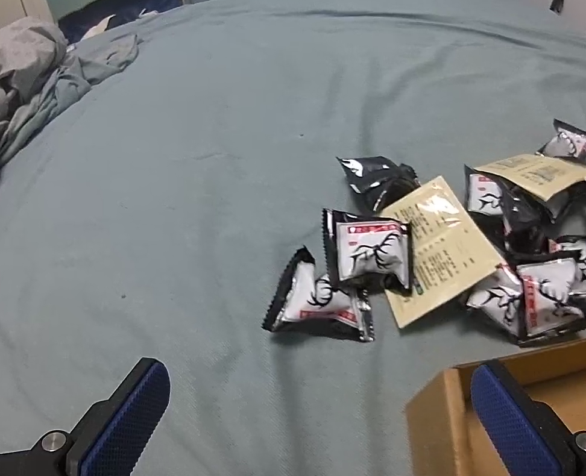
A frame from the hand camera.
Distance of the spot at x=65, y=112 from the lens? 49.8 cm
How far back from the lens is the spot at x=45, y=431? 19.9 cm
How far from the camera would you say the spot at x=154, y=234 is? 30.2 cm
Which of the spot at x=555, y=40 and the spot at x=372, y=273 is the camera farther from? the spot at x=555, y=40
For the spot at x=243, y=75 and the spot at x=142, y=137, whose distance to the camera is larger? the spot at x=243, y=75
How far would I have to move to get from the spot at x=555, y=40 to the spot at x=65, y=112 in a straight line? 89.8 cm
